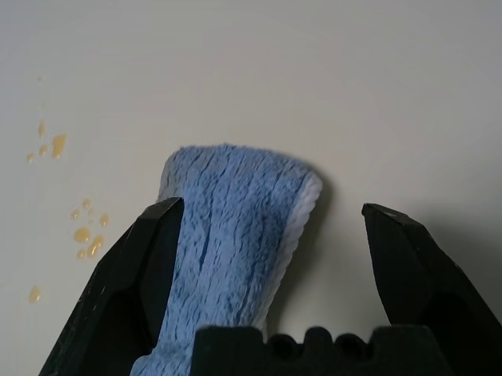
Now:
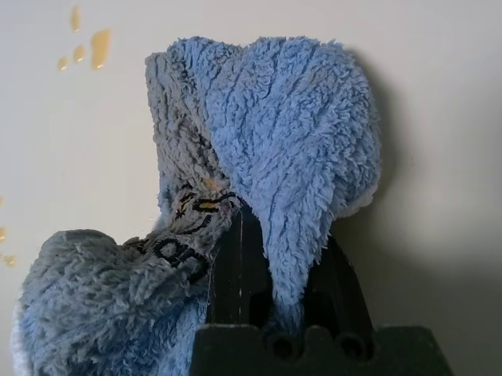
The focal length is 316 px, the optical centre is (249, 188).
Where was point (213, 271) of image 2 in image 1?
on the gripper
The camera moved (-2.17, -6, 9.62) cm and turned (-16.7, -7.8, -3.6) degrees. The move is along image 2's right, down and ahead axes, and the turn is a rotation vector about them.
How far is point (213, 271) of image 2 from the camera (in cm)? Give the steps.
Same point in image 1: it moves with the camera, so can't triangulate
Estimated depth ≈ 8.4 cm
